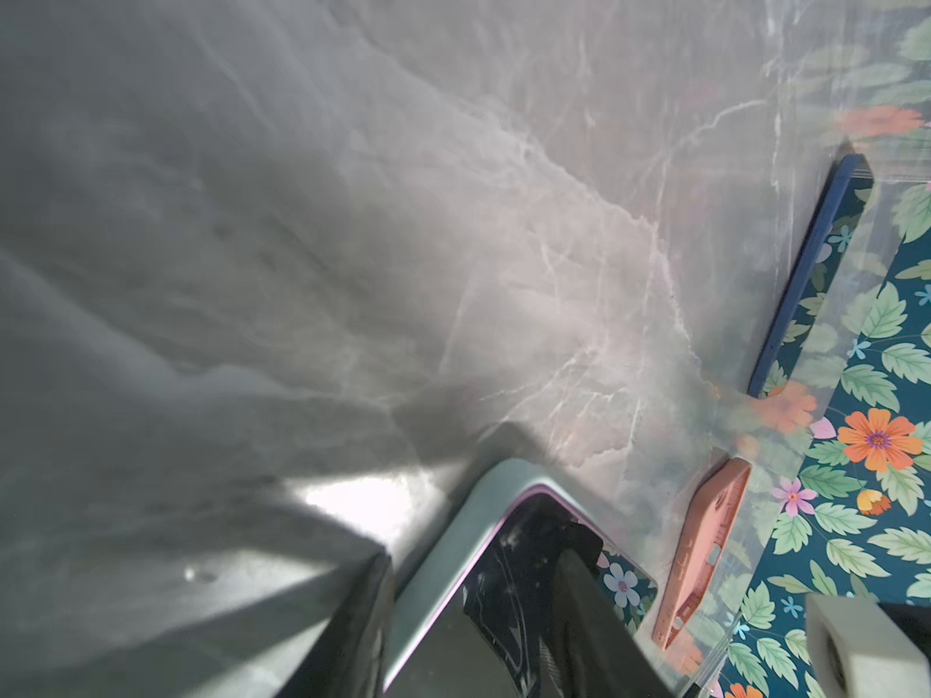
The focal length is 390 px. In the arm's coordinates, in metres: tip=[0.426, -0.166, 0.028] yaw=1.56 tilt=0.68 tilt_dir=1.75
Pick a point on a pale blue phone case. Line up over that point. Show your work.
Pale blue phone case: at (465, 524)
Going straight down, the gripper lands at: (463, 565)
Gap right in the image ~ 0.005 m
Gap up in the image ~ 0.006 m
Image right, in the arm's axes = (cos(yaw), sin(yaw)) = (cos(1.56), sin(1.56)) = (0.011, 1.000)
Image up, in the arm's axes = (-sin(yaw), cos(yaw)) = (-1.000, 0.011)
Move = gap right * image right + gap up * image up = 0.005 * (0.011, 1.000) + 0.006 * (-1.000, 0.011) = (-0.006, 0.005) m
Goal = tip + move = (0.426, -0.166) + (-0.006, 0.005) = (0.420, -0.161) m
Distance to move = sqrt((-0.006)**2 + 0.005**2) = 0.008 m
Lined up before the move (within 0.02 m)? 0.008 < 0.02, so yes
